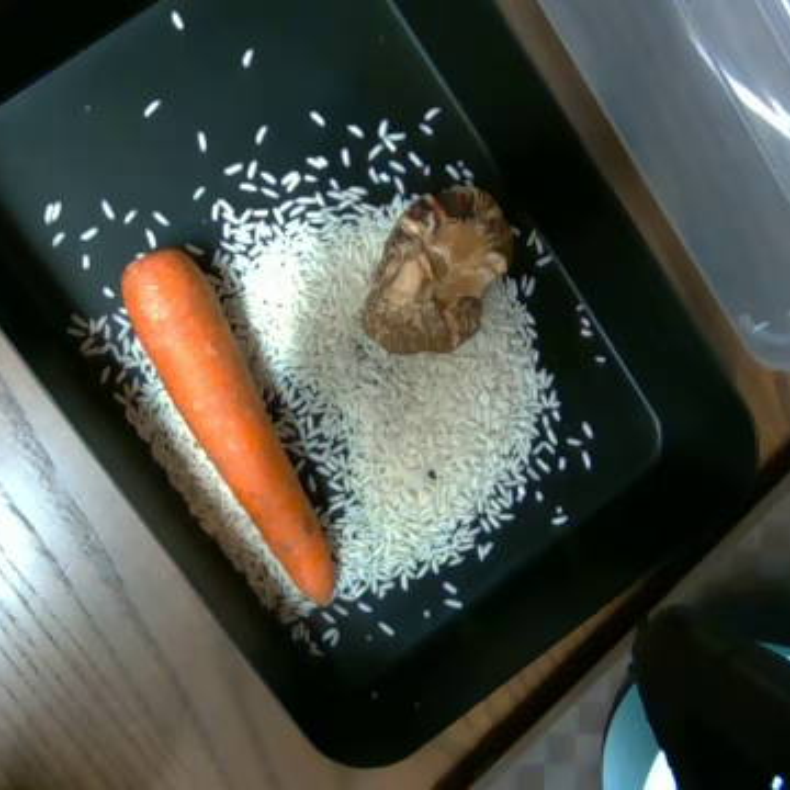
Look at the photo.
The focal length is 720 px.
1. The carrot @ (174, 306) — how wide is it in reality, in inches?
1.0 in
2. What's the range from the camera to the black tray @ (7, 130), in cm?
24.5 cm
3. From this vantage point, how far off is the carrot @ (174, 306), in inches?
8.9 in
